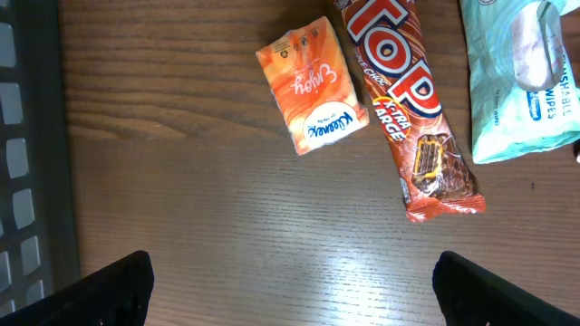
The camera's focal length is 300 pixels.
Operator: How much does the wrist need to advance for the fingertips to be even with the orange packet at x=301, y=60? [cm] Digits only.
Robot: 12.2
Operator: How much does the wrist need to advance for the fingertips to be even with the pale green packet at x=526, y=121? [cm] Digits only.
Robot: 8.8
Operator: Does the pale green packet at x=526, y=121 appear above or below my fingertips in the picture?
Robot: above
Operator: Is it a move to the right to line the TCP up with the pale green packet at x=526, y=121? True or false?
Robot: true
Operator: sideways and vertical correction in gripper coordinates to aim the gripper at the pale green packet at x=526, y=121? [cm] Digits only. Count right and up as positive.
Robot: (13.4, 2.1)
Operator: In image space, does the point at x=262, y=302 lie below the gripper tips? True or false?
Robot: true
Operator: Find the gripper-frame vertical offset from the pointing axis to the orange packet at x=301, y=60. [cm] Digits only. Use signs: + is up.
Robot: 4.9
